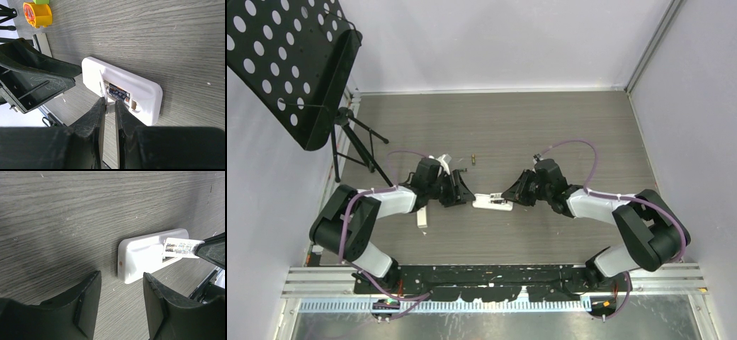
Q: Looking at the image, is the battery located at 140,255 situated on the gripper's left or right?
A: right
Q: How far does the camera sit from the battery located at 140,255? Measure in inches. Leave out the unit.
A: 6.3
